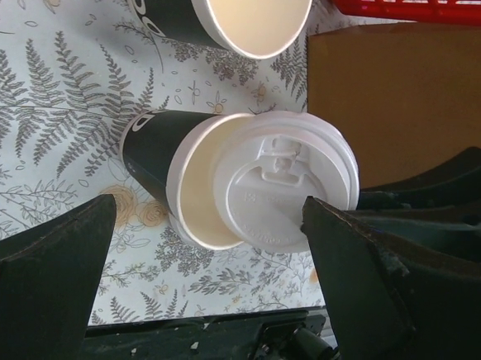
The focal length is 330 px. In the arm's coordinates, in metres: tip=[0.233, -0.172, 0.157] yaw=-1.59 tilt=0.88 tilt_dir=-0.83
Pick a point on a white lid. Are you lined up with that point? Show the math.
White lid: at (288, 157)
Going straight down, the gripper lands at: (173, 186)
Gap right in the image ≈ 0.051 m
Gap up in the image ≈ 0.014 m
Image right, in the arm's axes = (cos(yaw), sin(yaw)) = (cos(-1.59), sin(-1.59)) = (-0.019, -1.000)
Image up, in the arm's axes = (-sin(yaw), cos(yaw)) = (1.000, -0.019)
Move = gap right × image right + gap up × image up = 0.051 × (-0.019, -1.000) + 0.014 × (1.000, -0.019) = (0.013, -0.051) m
Target = tip + move = (0.233, -0.172) + (0.013, -0.051) = (0.246, -0.223) m
Length of the move = √(0.013² + (-0.051)²) = 0.053 m
Lined up (within 0.02 m)? 0.053 ≥ 0.02, so no
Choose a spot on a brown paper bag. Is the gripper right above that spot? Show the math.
Brown paper bag: at (399, 87)
Going straight down, the gripper lands at: (173, 186)
Gap right in the image ≈ 0.258 m
Gap up in the image ≈ 0.040 m
Image right, in the arm's axes = (cos(yaw), sin(yaw)) = (cos(-1.59), sin(-1.59)) = (-0.019, -1.000)
Image up, in the arm's axes = (-sin(yaw), cos(yaw)) = (1.000, -0.019)
Move = gap right × image right + gap up × image up = 0.258 × (-0.019, -1.000) + 0.040 × (1.000, -0.019) = (0.035, -0.259) m
Target = tip + move = (0.233, -0.172) + (0.035, -0.259) = (0.268, -0.431) m
Length of the move = √(0.035² + (-0.259)²) = 0.261 m
Lined up (within 0.02 m)? 0.261 ≥ 0.02, so no
